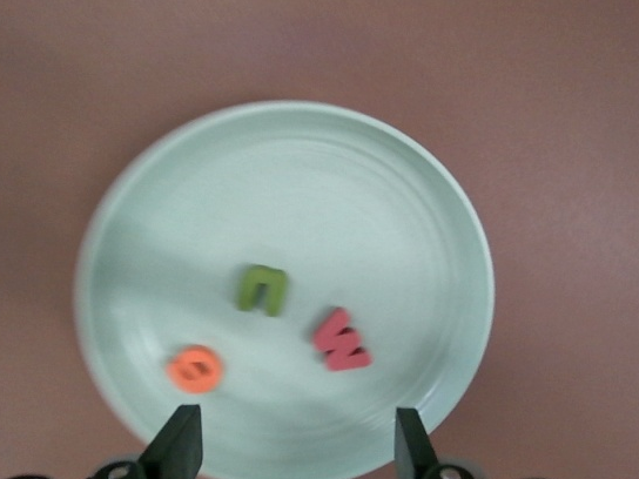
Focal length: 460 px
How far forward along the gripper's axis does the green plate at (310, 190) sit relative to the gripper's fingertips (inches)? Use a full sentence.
In the gripper's forward direction, the gap from the tips to the green plate at (310, 190) measures 2.8 in.

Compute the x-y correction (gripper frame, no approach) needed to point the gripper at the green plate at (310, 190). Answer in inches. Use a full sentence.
To center the green plate at (310, 190) on the tool axis, the gripper moves 0.1 in right and 3.4 in up.

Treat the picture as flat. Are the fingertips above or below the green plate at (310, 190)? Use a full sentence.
The fingertips appear below the green plate at (310, 190) in the picture.

